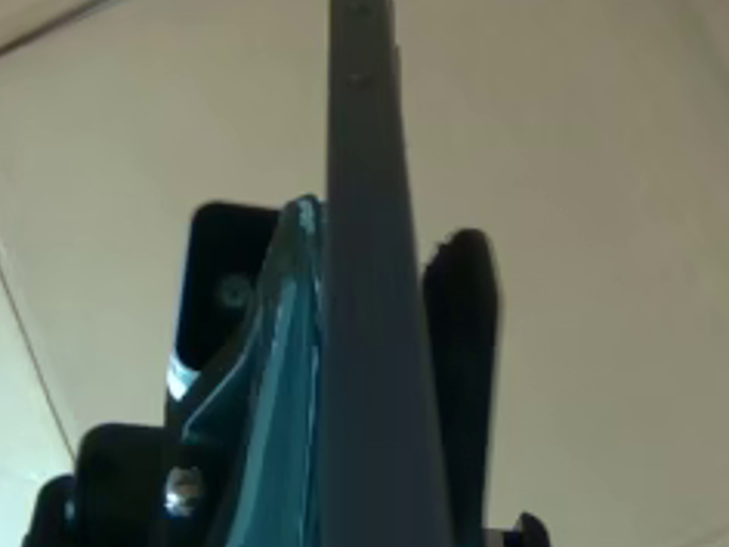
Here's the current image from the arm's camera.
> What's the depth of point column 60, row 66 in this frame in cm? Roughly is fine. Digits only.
94
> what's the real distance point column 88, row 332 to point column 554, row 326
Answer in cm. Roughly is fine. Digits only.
42
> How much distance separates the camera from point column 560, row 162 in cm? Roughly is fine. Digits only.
89
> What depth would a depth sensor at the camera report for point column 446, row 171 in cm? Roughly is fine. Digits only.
90
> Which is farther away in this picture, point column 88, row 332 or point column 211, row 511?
point column 88, row 332
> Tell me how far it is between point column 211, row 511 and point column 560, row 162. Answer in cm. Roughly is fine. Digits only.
77
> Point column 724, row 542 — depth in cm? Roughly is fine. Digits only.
84
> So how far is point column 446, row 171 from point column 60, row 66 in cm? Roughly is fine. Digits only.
37
